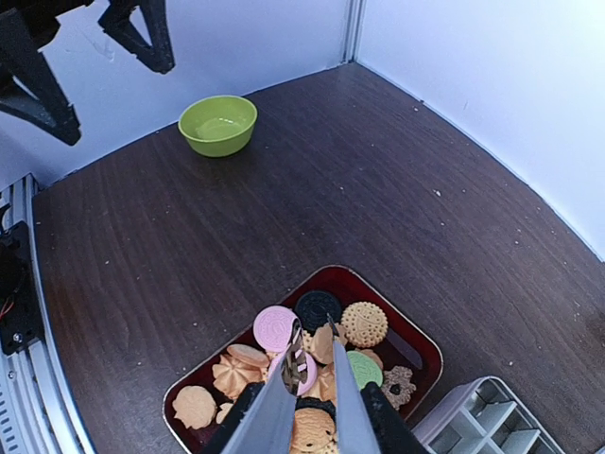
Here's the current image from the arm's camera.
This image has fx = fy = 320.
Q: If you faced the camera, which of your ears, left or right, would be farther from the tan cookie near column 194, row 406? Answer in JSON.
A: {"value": "left"}
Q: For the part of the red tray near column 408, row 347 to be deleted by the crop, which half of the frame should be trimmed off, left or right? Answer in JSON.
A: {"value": "right"}
